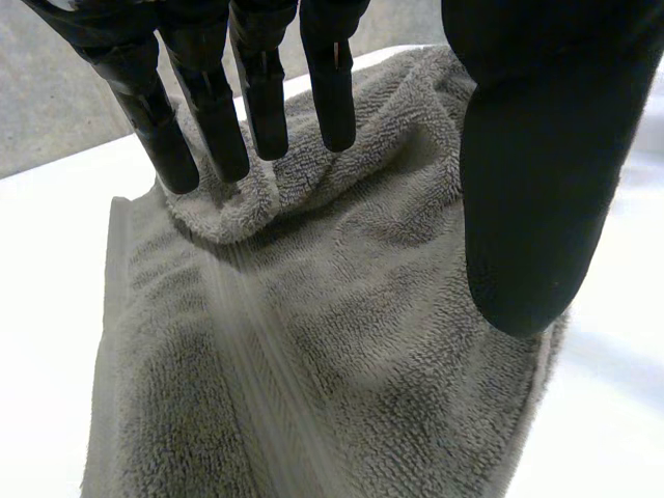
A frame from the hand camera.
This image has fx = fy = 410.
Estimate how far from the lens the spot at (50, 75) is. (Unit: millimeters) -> Around 607 mm.
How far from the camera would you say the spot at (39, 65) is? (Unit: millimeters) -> Around 597 mm.
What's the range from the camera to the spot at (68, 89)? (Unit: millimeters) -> Around 628 mm.
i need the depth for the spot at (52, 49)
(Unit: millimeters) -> Around 599 mm.
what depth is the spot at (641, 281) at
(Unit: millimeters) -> Around 257 mm.
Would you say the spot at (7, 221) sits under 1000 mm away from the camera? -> Yes.
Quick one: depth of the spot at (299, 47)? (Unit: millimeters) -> Around 840 mm.
